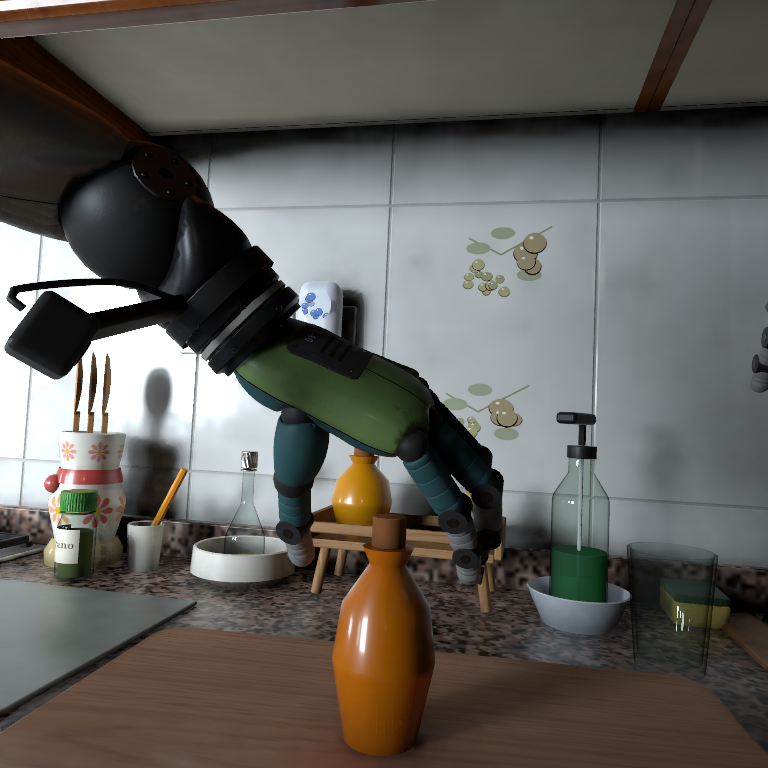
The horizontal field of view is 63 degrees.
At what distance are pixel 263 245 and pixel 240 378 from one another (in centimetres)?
59.9

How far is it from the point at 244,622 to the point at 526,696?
29.1 centimetres

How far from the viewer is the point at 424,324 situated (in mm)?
824

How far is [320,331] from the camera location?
0.331m

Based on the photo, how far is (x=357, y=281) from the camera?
846 mm

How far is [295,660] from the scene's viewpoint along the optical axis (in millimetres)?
465

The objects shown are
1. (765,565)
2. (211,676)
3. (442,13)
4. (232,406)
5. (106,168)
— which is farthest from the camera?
(232,406)

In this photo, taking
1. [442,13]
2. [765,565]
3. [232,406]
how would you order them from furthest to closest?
1. [232,406]
2. [765,565]
3. [442,13]

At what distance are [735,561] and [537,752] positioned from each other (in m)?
0.504

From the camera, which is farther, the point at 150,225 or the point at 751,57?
the point at 751,57

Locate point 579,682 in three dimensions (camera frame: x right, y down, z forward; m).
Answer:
(0.140, 0.214, 0.449)

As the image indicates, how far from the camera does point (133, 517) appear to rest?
86.7 centimetres

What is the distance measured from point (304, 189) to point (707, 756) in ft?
2.506

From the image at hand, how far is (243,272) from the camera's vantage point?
302 millimetres

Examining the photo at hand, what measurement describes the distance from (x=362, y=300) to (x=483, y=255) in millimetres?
170

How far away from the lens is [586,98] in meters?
0.762

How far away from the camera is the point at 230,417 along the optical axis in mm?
869

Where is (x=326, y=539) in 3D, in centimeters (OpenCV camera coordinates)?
(-6.3, 17.1, 68.9)

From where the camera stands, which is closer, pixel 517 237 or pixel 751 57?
pixel 751 57

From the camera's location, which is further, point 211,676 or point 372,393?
point 211,676

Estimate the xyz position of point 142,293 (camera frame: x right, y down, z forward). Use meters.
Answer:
(-0.127, -0.048, 0.329)

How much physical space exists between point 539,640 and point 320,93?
0.670 meters

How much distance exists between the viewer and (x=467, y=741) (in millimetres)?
358
